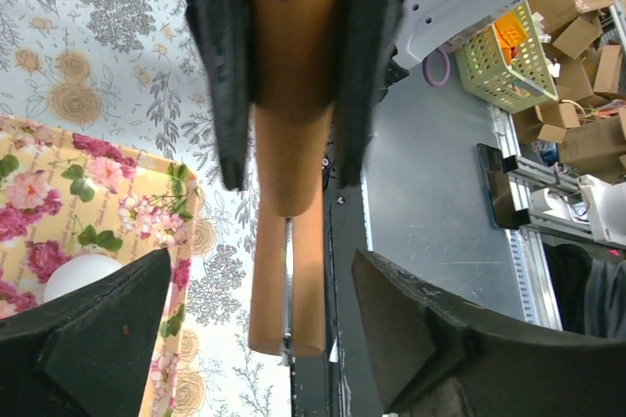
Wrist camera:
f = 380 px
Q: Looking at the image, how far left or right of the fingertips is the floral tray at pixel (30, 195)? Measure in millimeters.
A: 198 mm left, more or less.
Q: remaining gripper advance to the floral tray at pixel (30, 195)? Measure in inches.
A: About 5.2 in along the axis.
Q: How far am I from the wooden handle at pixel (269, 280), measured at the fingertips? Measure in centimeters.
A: 1.2 cm away.
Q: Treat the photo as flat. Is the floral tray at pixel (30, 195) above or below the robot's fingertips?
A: In the photo, the floral tray at pixel (30, 195) is above the robot's fingertips.
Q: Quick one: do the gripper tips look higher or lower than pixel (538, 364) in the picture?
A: In the picture, the gripper tips appear higher than pixel (538, 364).
